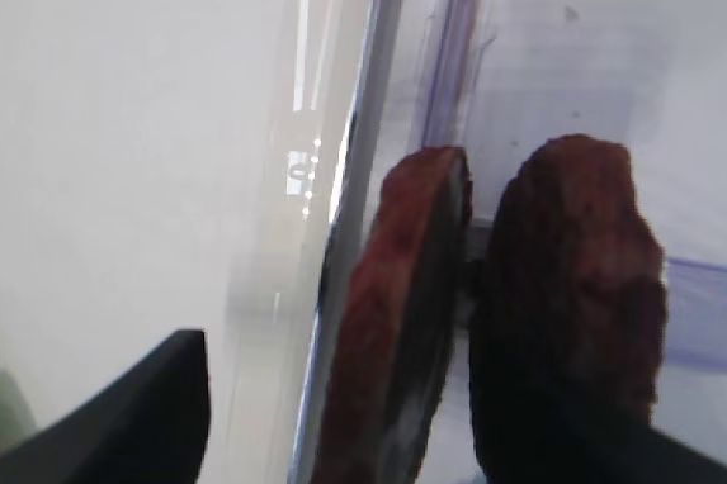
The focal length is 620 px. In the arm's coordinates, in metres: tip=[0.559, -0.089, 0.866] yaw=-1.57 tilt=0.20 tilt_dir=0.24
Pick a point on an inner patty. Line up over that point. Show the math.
Inner patty: at (388, 337)
Spot straight below the gripper: (343, 369)
Offset right in the image ≈ 0.009 m
Offset up in the image ≈ 0.010 m
Image right, in the arm's axes = (cos(yaw), sin(yaw)) = (cos(-1.57), sin(-1.57)) = (0.001, -1.000)
Image up, in the arm's axes = (-sin(yaw), cos(yaw)) = (1.000, 0.001)
Move = offset right · image right + offset up · image up = 0.009 · (0.001, -1.000) + 0.010 · (1.000, 0.001) = (0.010, -0.009) m
New position = tip + move = (0.559, -0.089) + (0.010, -0.009) = (0.569, -0.098) m
Length of the move = √(0.010² + (-0.009)²) = 0.013 m
Lined up to begin with (within 0.02 m)? 0.013 < 0.02, so yes
